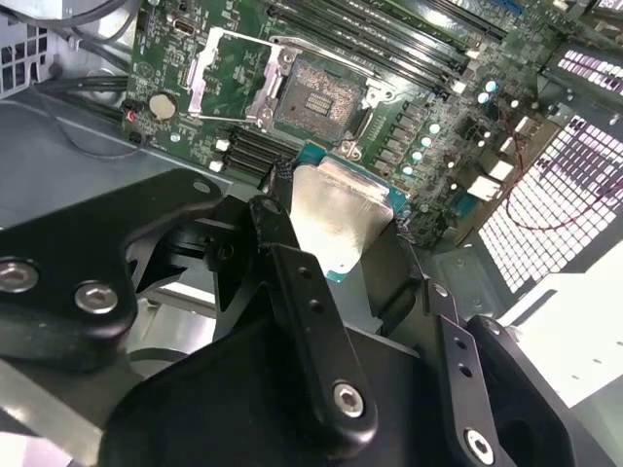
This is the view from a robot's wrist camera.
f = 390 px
### Which one is farther, camera-wise: point 368,173 or point 500,257? Answer in a sentence.
I'd go with point 500,257.

### point 299,246 further from lens than point 319,85
(yes/no)
no

### distance from camera to point 128,252? Answer in a sentence.
Its depth is about 7.5 centimeters.

### Please tell me whether point 43,113 or point 512,370 is farther from the camera. Answer in a sentence.
Point 43,113 is the more distant one.

### How far off is point 128,252 from point 368,173? Tell me briefly.
Roughly 9.3 centimeters.

